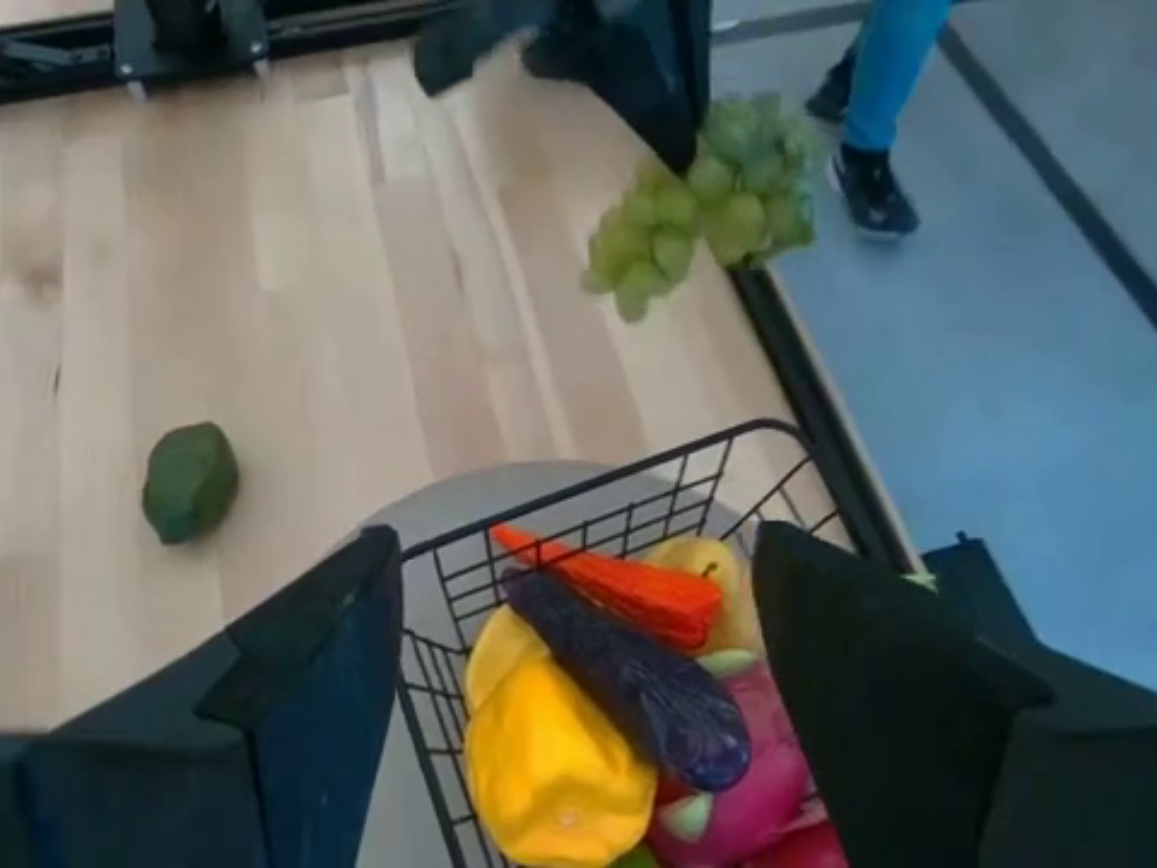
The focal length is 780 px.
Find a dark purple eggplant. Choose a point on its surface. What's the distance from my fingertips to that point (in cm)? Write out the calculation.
Where the fingertips would meet: at (579, 563), depth: about 10.9 cm
Dark purple eggplant: at (664, 700), depth: about 30.8 cm
Forward = object depth - fingertip depth = 30.8 - 10.9 = 19.9 cm
Right of the fingertips: about 5.3 cm
Down from the fingertips: about 8.8 cm
Total distance = sqrt(forward^2 + right^2 + down^2) = sqrt(19.9^2 + 5.3^2 + 8.8^2) = 22.4 cm
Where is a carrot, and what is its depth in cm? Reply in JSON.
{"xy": [668, 601], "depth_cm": 36.8}
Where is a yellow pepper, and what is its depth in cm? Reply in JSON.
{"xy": [562, 784], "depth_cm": 31.0}
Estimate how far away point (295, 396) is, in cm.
52.9
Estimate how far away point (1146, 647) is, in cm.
117.7
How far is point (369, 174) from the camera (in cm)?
62.2
